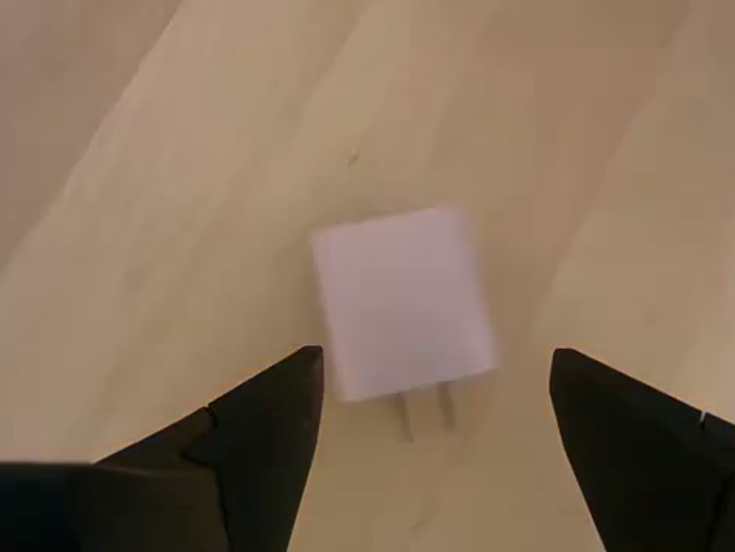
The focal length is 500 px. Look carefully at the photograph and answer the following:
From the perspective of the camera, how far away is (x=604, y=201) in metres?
0.160

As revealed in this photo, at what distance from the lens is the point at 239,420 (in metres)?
0.072

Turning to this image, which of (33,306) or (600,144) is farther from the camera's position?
(600,144)

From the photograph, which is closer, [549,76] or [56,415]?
[56,415]

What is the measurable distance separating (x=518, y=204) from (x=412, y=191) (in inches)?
1.36

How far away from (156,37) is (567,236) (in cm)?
14.1

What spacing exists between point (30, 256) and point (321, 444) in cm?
9.7

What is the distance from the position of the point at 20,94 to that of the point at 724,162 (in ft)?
0.735

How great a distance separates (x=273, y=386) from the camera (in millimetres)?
85

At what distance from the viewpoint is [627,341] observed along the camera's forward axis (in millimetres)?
155

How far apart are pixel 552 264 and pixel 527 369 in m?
0.034

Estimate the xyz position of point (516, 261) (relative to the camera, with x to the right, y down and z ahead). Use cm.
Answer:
(4.7, -0.5, 15.5)

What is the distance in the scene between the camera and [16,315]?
0.459 ft

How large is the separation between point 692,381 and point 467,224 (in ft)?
0.293

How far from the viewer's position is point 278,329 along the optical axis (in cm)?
14.6

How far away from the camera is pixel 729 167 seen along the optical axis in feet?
0.542

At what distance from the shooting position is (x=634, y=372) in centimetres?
15.4

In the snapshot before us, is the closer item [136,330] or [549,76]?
[136,330]

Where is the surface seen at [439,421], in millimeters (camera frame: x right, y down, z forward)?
(22, 43, 147)

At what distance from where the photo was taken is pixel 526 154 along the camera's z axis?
159 mm

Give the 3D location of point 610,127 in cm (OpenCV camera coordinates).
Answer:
(8.2, -5.0, 16.3)
